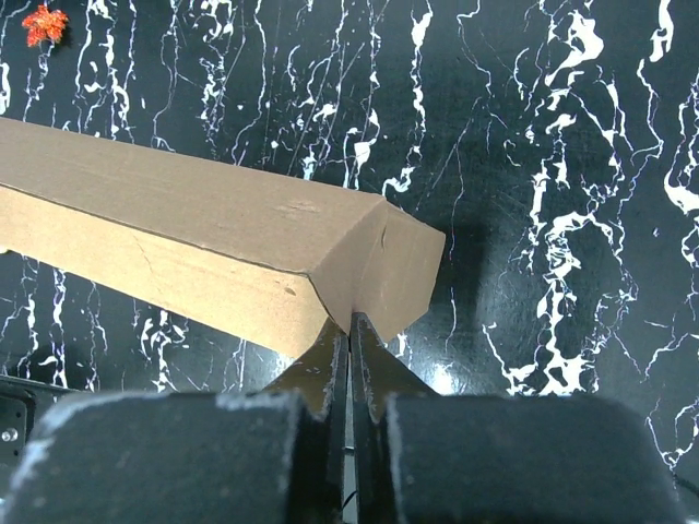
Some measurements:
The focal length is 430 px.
Operator: Tell me: point (530,356) or point (324,228), which is nearer the camera?
Robot: Point (324,228).
Operator: Tell me: point (288,80) or point (583,164), which is nearer the camera?
Robot: Point (583,164).
Operator: depth from camera for point (510,158)
Robot: About 34 centimeters.
Operator: From the camera's point of view, is point (512,60) more than 10 centimeters away? Reply YES or NO.
Robot: YES.
Operator: Distance of point (240,67) from the lens?
Robot: About 38 centimeters.
